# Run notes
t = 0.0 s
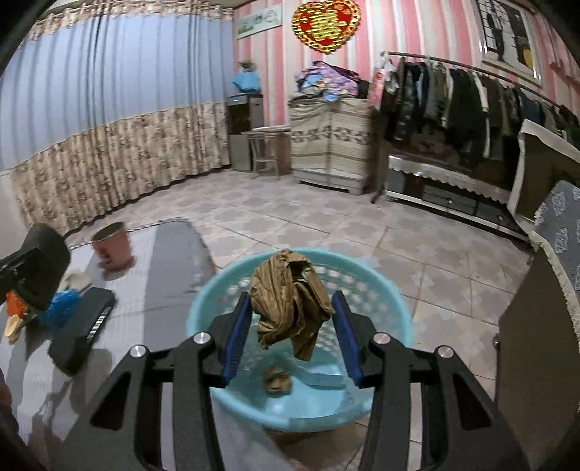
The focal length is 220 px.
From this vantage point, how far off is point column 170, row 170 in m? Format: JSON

{"answer_m": 2.34}

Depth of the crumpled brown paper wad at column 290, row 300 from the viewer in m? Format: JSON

{"answer_m": 0.10}

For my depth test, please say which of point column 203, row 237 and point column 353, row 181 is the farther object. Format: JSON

{"answer": "point column 353, row 181"}

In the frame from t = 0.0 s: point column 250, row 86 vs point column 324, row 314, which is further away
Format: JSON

{"answer": "point column 250, row 86"}

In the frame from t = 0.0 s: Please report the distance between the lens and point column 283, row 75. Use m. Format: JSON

{"answer_m": 2.16}

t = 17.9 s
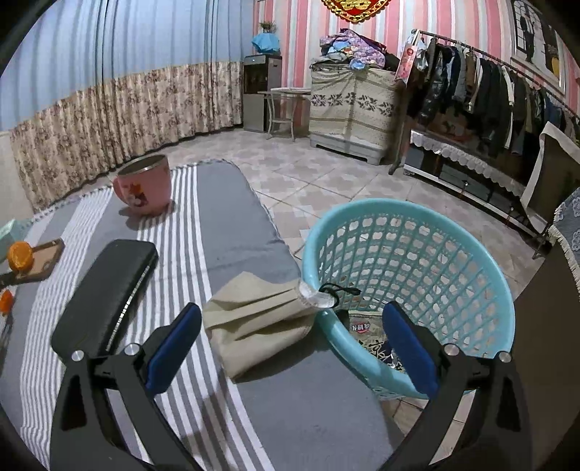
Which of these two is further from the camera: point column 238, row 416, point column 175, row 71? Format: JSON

{"answer": "point column 175, row 71"}

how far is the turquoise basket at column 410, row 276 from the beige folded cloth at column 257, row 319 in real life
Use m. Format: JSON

{"answer_m": 0.28}

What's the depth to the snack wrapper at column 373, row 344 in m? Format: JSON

{"answer_m": 0.27}

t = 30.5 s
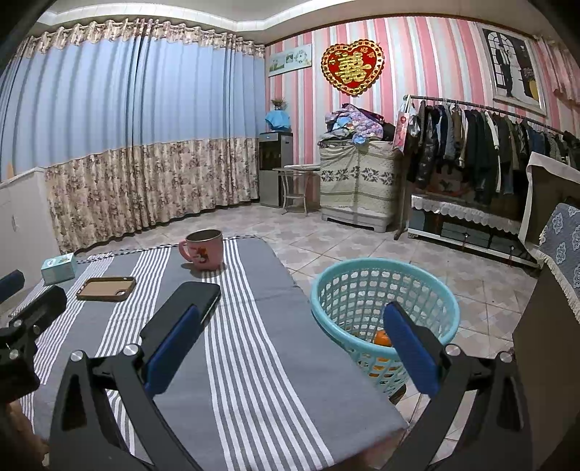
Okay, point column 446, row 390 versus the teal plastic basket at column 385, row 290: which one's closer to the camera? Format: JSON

{"answer": "point column 446, row 390"}

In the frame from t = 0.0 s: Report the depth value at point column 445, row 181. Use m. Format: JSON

{"answer_m": 1.45}

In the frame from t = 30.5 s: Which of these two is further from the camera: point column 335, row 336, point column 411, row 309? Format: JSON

{"answer": "point column 411, row 309"}

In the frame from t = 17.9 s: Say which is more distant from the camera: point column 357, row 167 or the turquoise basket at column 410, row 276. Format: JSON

{"answer": "point column 357, row 167"}

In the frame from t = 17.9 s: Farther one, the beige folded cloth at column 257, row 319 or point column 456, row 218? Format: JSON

{"answer": "point column 456, row 218"}

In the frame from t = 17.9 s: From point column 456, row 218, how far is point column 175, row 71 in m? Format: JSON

{"answer_m": 2.94}

